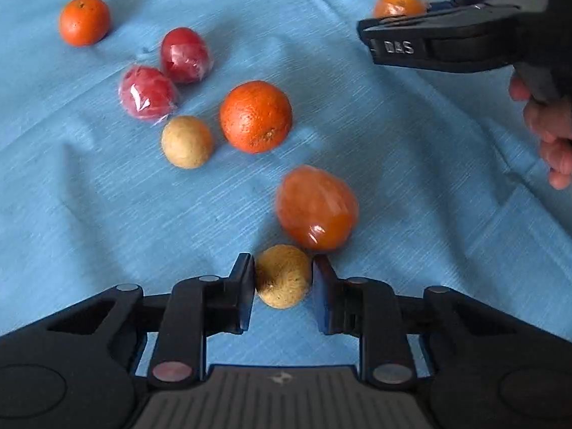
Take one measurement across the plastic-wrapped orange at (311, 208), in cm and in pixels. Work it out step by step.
Physical span ~ 3.9 cm
Edges: (277, 190), (352, 230)
Span in pixels = sqrt((352 - 277)**2 + (230 - 190)**2) = 85 px
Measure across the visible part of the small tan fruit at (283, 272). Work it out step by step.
Physical span ~ 2.6 cm
Edges: (283, 244), (283, 309)
Span in pixels = 309 - 244 = 65 px
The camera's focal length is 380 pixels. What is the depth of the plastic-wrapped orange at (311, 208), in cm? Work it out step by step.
Depth = focal length * physical span / span in pixels = 380 * 3.9 / 85 = 17.4 cm
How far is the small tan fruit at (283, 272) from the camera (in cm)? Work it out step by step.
Depth = focal length * physical span / span in pixels = 380 * 2.6 / 65 = 15.2 cm
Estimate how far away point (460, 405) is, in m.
0.048
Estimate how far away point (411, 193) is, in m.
0.191
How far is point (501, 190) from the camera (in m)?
0.194
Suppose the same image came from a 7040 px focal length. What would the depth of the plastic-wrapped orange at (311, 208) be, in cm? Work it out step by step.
Depth = focal length * physical span / span in pixels = 7040 * 3.9 / 85 = 323.0 cm
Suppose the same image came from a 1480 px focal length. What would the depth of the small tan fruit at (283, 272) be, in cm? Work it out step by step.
Depth = focal length * physical span / span in pixels = 1480 * 2.6 / 65 = 59.2 cm
